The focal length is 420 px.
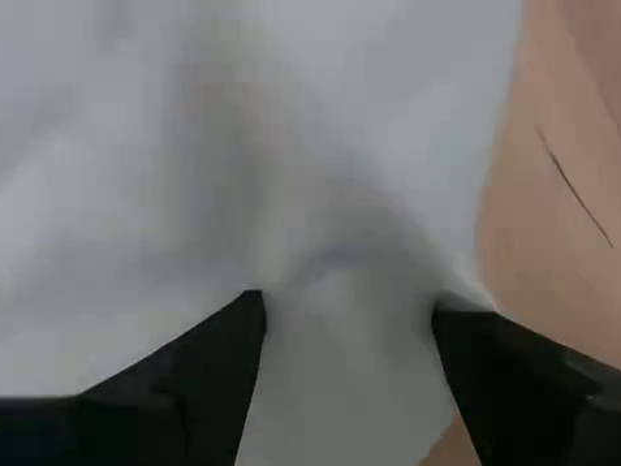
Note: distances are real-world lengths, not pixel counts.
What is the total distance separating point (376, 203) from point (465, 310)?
0.035m

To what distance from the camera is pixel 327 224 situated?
11.3 cm

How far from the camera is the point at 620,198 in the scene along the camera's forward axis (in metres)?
0.099

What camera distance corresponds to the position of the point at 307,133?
116mm

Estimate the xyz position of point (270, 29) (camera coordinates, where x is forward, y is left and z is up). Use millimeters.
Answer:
(121, 12, 59)

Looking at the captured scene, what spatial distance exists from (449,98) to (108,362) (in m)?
0.116

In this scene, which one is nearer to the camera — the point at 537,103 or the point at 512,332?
the point at 512,332

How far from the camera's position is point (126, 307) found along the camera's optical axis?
11.1 centimetres

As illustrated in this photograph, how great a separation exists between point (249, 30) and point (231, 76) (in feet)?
0.048

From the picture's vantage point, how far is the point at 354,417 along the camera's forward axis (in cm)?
10.7

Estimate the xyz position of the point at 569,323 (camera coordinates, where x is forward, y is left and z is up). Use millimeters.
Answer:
(91, -56, -20)

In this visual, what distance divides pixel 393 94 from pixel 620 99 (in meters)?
0.056

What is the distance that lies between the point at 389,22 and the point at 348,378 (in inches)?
3.93

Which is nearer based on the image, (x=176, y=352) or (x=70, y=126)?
(x=176, y=352)

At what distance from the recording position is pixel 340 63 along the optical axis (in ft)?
0.394

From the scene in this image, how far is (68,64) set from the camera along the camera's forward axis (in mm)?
114

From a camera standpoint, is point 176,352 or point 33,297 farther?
point 33,297

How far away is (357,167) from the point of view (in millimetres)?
114

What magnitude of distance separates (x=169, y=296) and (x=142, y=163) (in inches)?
1.47

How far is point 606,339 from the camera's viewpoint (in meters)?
0.092

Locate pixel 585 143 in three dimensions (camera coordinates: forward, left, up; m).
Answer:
(0.101, -0.066, 0.021)
